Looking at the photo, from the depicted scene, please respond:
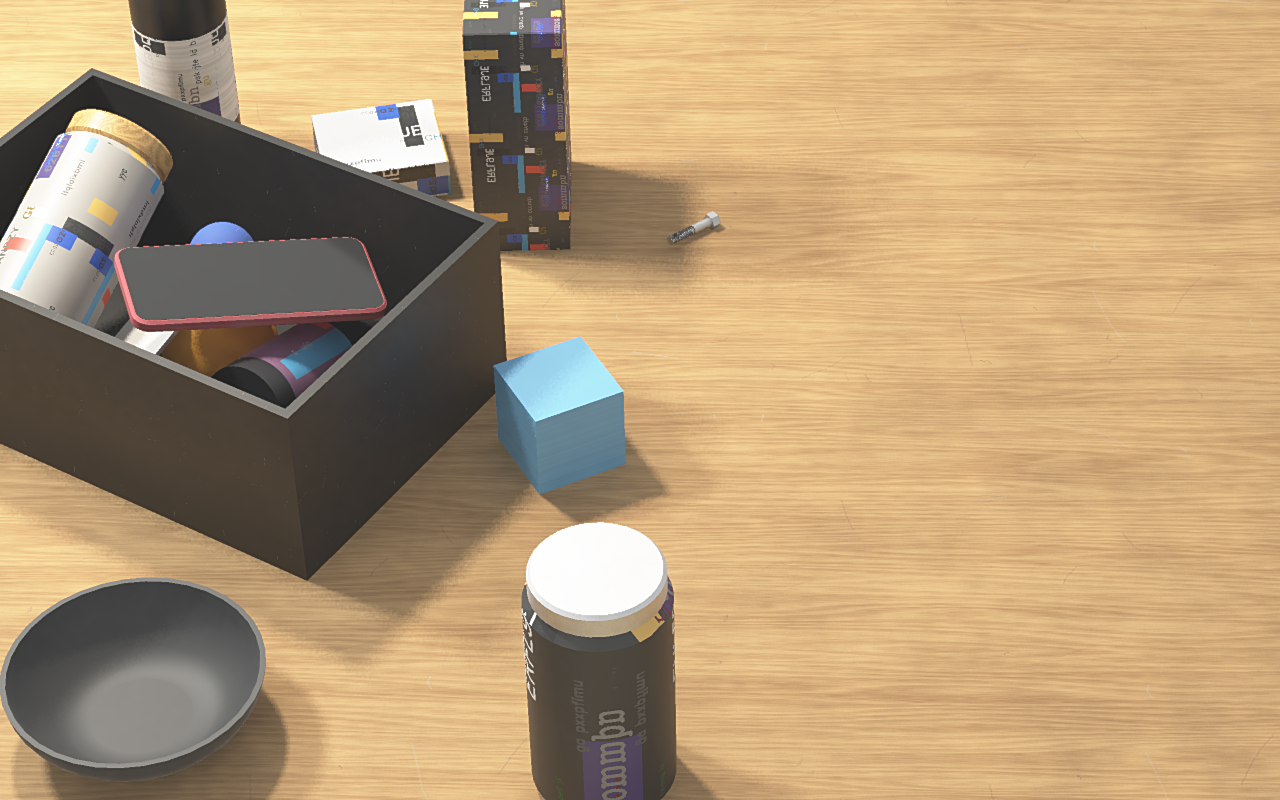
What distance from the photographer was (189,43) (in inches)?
76.92

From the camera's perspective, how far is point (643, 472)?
181.3cm

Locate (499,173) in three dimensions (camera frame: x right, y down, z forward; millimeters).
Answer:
(-86, -139, 1931)

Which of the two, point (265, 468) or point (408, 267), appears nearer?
point (265, 468)

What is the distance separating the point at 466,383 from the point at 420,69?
364 mm

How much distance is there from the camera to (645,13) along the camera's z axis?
7.119 feet

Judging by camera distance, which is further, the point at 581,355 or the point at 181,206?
the point at 181,206

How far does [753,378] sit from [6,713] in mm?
499

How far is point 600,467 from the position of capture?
5.940ft

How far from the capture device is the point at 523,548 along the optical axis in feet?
5.796

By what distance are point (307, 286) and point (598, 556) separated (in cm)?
33.0

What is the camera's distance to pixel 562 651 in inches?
60.22

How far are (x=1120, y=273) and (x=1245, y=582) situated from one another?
277mm

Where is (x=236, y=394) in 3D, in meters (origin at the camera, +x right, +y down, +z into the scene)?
(-0.216, -0.003, 1.687)

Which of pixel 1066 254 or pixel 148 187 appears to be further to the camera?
pixel 1066 254

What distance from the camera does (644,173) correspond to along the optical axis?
2030mm

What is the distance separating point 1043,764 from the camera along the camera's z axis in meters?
1.636
